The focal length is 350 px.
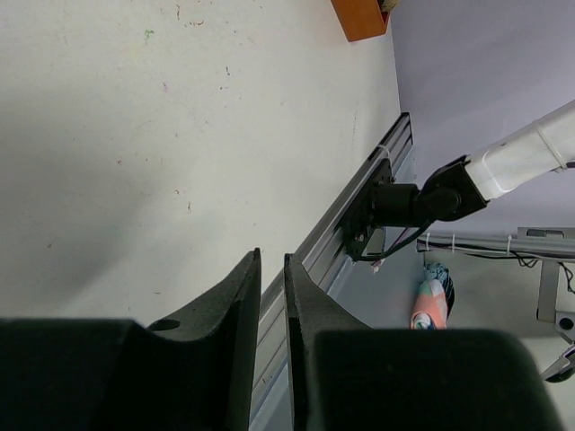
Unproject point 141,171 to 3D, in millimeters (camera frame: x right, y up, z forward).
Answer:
(-84, 27, 204)

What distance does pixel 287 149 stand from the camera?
33.6cm

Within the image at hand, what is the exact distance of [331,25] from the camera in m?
0.409

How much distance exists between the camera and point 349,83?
1.502ft

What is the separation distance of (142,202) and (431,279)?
0.799m

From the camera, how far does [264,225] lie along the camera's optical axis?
1.019 ft

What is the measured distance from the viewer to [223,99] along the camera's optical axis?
26.0 cm

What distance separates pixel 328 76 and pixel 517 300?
82.2 centimetres

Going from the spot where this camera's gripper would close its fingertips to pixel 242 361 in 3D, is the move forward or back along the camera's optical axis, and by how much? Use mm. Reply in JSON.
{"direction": "back", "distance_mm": 57}

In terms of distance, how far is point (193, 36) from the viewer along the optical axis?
23.3cm

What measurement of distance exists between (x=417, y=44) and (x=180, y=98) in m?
0.563

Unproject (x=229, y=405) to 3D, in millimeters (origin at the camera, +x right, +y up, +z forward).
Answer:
(-12, -40, 75)

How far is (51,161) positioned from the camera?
0.163m

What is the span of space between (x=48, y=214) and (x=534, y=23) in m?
0.694

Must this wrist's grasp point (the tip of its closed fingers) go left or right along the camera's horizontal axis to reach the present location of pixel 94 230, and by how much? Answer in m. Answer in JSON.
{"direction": "left", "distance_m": 0.094}

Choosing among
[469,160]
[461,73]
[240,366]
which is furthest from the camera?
[461,73]

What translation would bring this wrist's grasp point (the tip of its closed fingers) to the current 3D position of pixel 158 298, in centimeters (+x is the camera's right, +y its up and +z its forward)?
(-7.3, -3.3, 6.9)

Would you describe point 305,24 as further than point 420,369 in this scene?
Yes

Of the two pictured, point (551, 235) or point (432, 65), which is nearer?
point (432, 65)

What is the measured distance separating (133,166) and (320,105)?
0.814ft

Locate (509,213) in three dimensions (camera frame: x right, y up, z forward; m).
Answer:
(0.468, 0.009, 0.729)

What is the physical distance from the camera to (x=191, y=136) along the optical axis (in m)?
0.236

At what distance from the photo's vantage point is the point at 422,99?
683 millimetres

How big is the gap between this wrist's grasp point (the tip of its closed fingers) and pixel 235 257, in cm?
13.4

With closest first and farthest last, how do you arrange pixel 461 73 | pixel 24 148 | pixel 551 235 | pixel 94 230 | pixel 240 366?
pixel 240 366 → pixel 24 148 → pixel 94 230 → pixel 461 73 → pixel 551 235

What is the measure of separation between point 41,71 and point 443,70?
0.655 metres

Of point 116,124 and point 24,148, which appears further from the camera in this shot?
point 116,124
